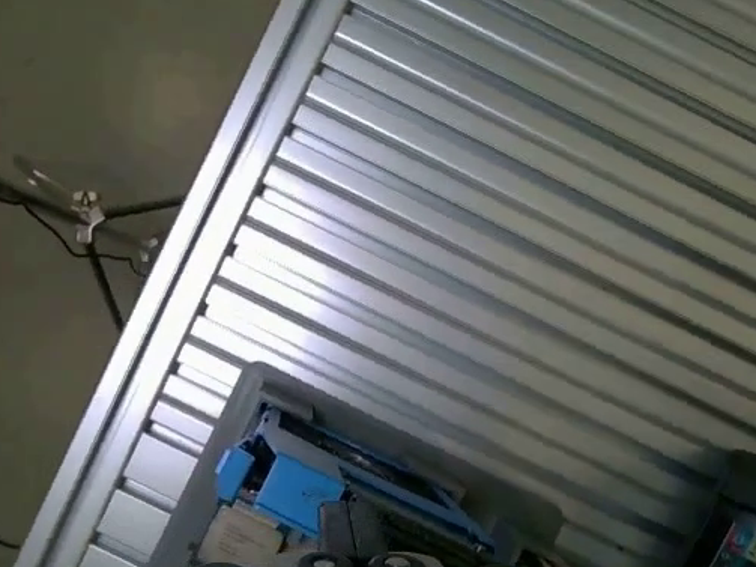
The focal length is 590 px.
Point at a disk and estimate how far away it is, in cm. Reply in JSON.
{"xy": [302, 488], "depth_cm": 20.3}
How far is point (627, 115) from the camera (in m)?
0.35
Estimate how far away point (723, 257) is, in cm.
36.0
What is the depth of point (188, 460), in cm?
36.5
